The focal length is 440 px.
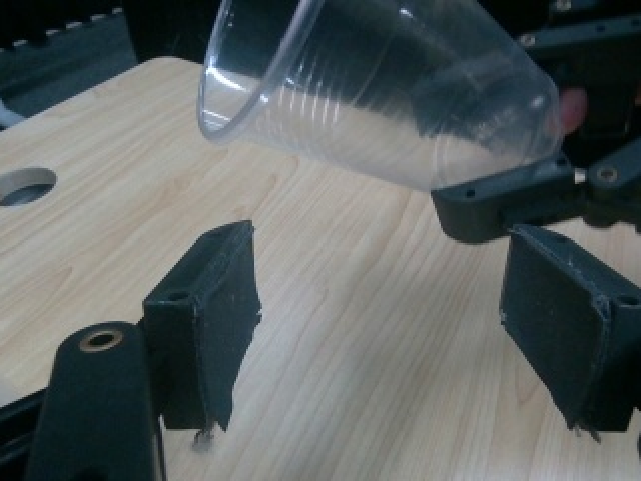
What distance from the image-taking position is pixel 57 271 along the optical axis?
11.50 inches

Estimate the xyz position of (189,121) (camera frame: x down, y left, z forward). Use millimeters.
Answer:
(-116, 127, 429)

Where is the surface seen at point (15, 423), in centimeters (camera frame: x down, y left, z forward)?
(2.6, 4.3, 6.3)

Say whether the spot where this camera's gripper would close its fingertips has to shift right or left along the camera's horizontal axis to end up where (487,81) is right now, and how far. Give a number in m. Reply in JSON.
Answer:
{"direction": "right", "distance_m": 0.028}

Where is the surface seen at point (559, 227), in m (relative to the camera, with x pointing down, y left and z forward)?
(-0.010, -0.188, 0.332)

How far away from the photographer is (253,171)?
37.3cm

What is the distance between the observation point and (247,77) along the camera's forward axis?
0.13m

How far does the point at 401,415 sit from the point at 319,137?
0.573 ft

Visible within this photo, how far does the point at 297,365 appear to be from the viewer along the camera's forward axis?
0.24 metres

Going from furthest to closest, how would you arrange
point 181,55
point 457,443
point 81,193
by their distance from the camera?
point 181,55
point 81,193
point 457,443

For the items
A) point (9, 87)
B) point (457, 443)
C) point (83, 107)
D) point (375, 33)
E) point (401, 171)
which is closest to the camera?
point (375, 33)

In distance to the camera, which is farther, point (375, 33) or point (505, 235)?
point (505, 235)

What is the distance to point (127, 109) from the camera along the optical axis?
44.3cm

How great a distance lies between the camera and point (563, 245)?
0.09m

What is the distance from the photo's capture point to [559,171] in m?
0.12

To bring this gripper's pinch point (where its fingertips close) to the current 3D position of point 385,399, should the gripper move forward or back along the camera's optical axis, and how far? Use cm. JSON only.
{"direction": "forward", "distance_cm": 11.8}

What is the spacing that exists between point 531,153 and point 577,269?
0.201 feet

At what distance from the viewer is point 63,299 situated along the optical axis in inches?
10.88

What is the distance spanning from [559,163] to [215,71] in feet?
0.34

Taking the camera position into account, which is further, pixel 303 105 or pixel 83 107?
pixel 83 107

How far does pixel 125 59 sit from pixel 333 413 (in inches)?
83.35

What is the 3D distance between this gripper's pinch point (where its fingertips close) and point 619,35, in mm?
118

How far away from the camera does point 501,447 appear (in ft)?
0.70

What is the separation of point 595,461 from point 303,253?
20.5 cm

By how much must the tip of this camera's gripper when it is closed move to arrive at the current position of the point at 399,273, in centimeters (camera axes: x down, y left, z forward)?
(1.5, -3.9, 18.1)

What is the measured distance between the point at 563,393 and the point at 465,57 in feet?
0.26
